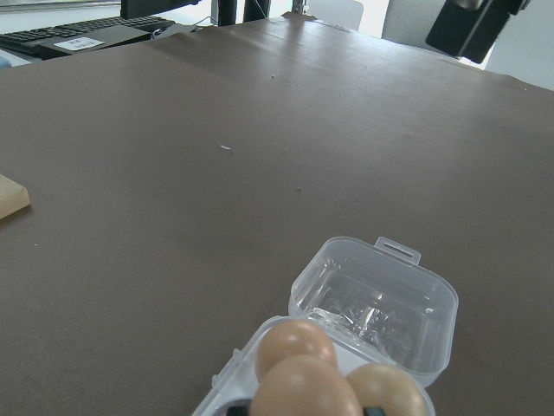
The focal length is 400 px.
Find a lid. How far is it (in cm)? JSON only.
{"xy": [385, 307], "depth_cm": 30.0}
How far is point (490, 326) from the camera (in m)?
0.304
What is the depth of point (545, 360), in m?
0.284
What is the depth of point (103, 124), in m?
0.457
